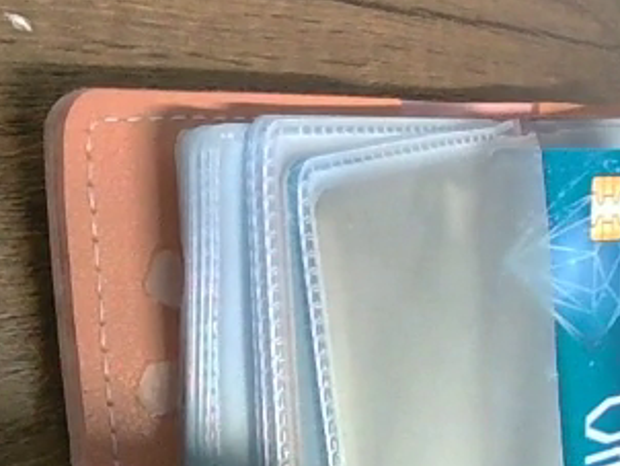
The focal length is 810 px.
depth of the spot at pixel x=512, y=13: 17 centimetres
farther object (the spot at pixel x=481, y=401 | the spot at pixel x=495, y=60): the spot at pixel x=495, y=60
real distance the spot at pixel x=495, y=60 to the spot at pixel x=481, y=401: 7 centimetres
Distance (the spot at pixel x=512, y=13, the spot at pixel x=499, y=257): 7 centimetres
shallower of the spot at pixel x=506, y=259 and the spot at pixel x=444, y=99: the spot at pixel x=506, y=259
